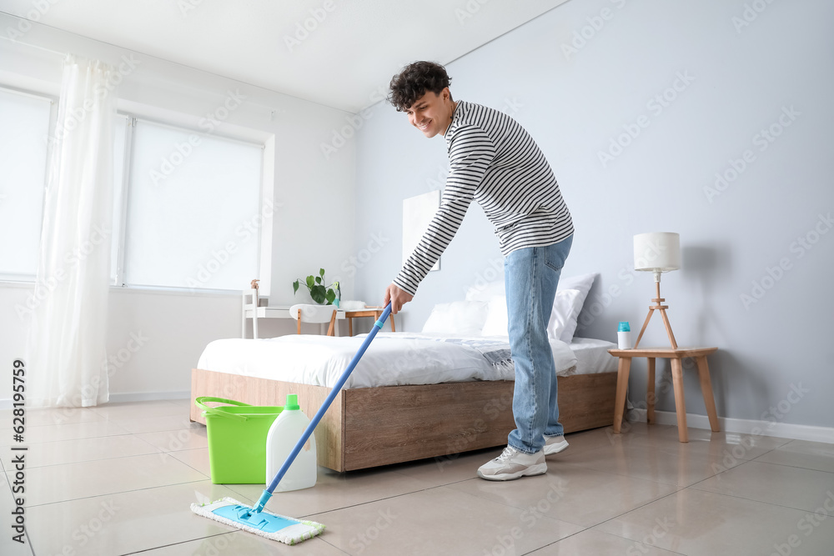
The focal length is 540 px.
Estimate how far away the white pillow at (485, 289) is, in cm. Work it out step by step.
Edge pixels: (465, 296), (505, 288)
Real size: about 27.5 cm
Size in pixels = sqrt((505 - 465)^2 + (296 - 288)^2) = 41 px
Depth = focal length * real size / size in pixels = 540 * 27.5 / 41 = 362.2 cm
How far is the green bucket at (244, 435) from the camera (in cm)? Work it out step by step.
Edge pixels: (198, 406), (283, 407)
Real size: about 27.4 cm
Size in pixels = sqrt((283 - 198)^2 + (407 - 406)^2) = 85 px
Depth = focal length * real size / size in pixels = 540 * 27.4 / 85 = 174.1 cm
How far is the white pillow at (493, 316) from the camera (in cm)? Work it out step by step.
Edge pixels: (495, 296), (495, 336)
Real size: about 23.0 cm
Size in pixels = 336 - 296 = 40 px
Depth = focal length * real size / size in pixels = 540 * 23.0 / 40 = 310.5 cm
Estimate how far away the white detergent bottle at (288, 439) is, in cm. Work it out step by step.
Edge pixels: (291, 394), (291, 491)
Real size: about 29.7 cm
Size in pixels = 491 - 394 = 97 px
Depth = focal length * real size / size in pixels = 540 * 29.7 / 97 = 165.3 cm
